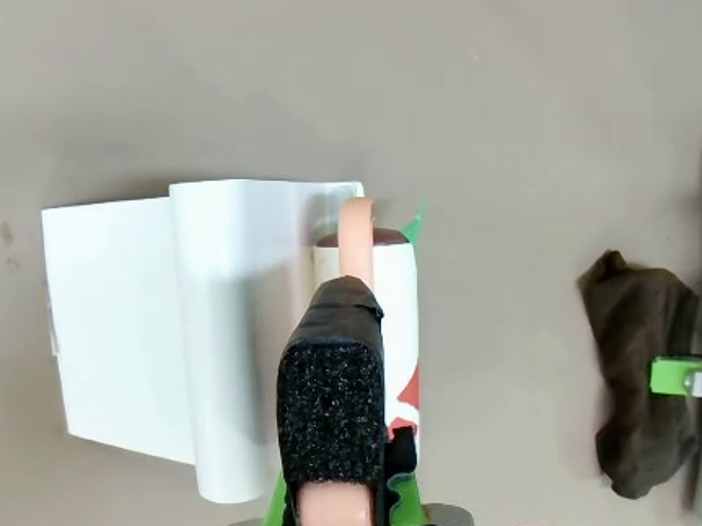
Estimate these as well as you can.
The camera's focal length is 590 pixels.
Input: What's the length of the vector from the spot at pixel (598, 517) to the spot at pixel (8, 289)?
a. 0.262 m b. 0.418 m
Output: b. 0.418 m
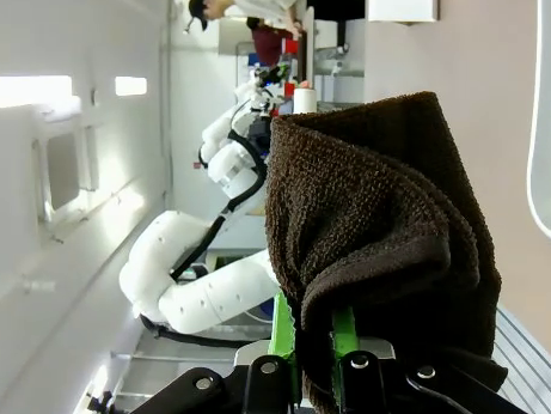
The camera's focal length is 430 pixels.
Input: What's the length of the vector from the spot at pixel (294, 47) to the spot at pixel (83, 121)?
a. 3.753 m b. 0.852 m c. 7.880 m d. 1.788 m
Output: d. 1.788 m
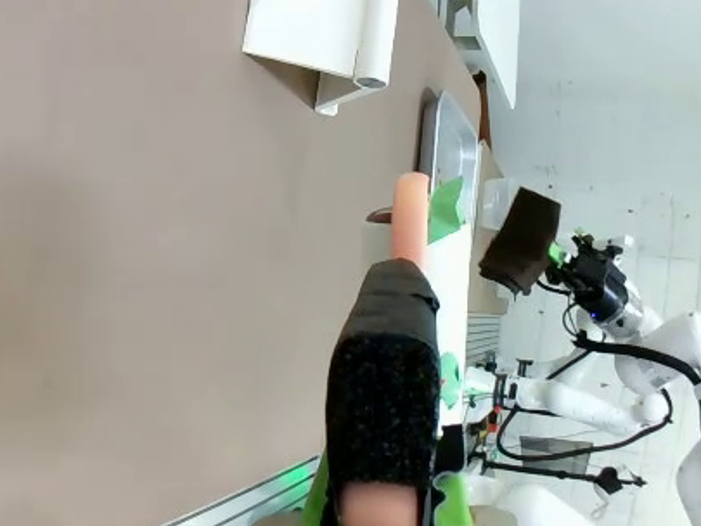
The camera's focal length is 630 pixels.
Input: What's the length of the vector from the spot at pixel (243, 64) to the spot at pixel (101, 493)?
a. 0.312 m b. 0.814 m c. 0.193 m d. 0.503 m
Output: a. 0.312 m
